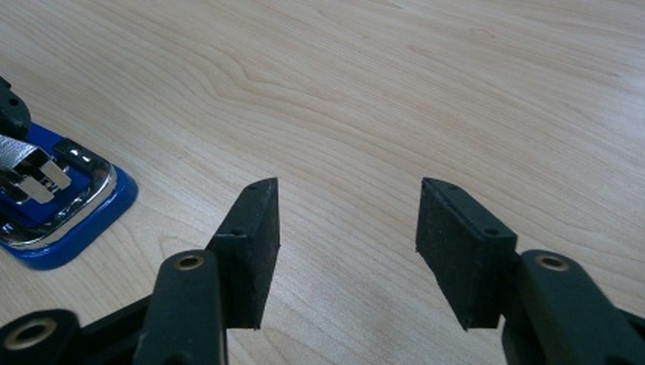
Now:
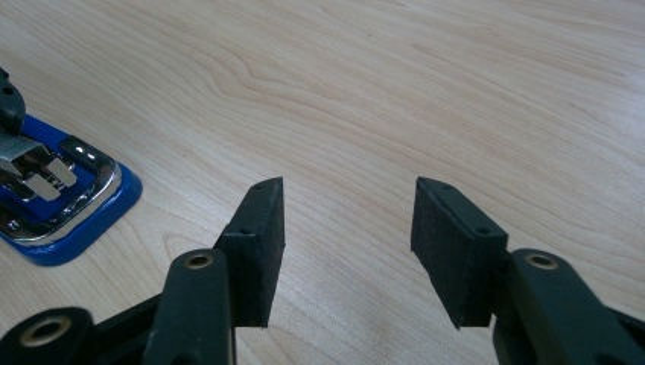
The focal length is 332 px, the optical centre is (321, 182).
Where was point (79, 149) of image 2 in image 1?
[74, 152]
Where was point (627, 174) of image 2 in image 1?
[621, 173]
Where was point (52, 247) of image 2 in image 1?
[47, 250]
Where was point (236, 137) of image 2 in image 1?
[232, 139]
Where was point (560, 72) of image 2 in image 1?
[555, 73]
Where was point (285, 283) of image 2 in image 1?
[281, 285]
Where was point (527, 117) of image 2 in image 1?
[522, 118]
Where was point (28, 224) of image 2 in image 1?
[22, 227]
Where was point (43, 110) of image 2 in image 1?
[37, 113]
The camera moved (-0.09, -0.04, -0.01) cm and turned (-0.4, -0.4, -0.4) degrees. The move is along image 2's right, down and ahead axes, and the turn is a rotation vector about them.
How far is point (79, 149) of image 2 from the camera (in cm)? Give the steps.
Same point in image 1: (74, 152)
Lens distortion: small
Without the rotation = (74, 152) rotated by (0.4, 0.4, 0.4) degrees = (78, 148)
Shift in x = 78 - 79 = -1 px, too small to triangulate
Depth ≈ 16.7 cm
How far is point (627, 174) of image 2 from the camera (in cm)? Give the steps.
Same point in image 1: (621, 173)
Lens distortion: small
Without the rotation = (621, 173) rotated by (0.4, 0.4, 0.4) degrees = (625, 173)
Shift in x = 625 - 627 = -2 px, too small to triangulate
Depth ≈ 18.3 cm
